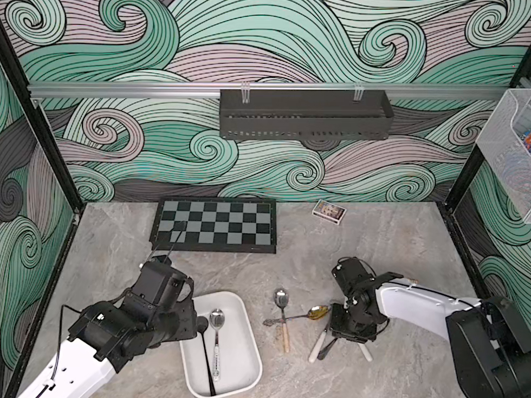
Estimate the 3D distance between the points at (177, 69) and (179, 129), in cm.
17.1
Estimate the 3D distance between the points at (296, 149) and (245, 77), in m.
0.27
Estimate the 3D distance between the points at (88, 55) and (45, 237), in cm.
50.6
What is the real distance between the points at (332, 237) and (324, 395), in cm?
46.0
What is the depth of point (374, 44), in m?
0.91
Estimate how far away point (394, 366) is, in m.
0.91
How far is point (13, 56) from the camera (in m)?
0.91
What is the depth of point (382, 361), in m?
0.91
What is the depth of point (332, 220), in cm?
119.3
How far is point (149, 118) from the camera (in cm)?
106.1
